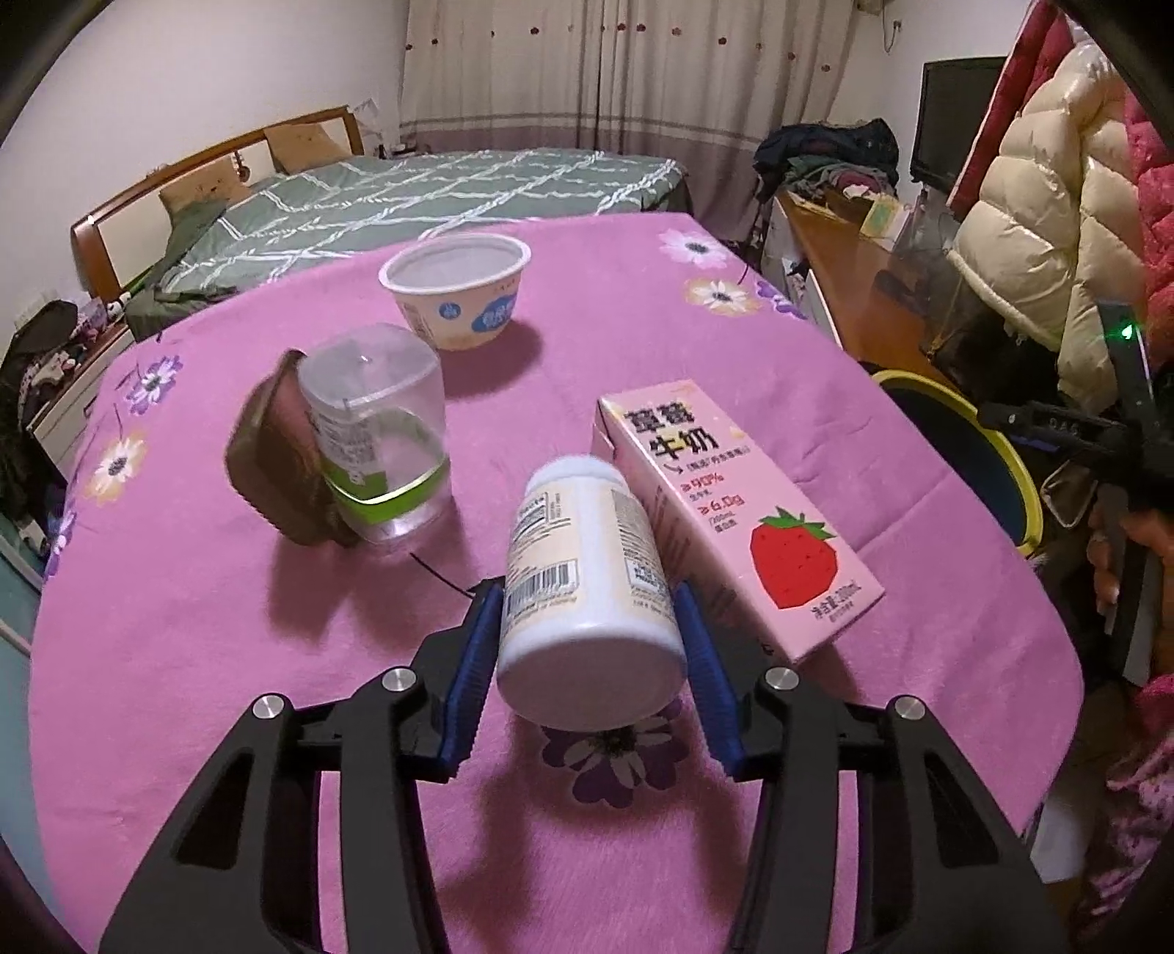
Width of the white bottle please. Use centimetres. Round it. Reply in plain English. 4 centimeters wide.
How far apart are the white bottle located at (593, 650) and the paper cup located at (438, 276) in real space, point to point in centimetres? Round it. Reply in plain English. Looks like 26 centimeters.
From where this photo was taken, how far away is the white bottle in centimetres? Round it. Reply in plain English. It's roughly 9 centimeters from the lens.
I want to know how far the paper cup is from the camera. Use centimetres. Round it. Reply in plain English. I'd say 26 centimeters.
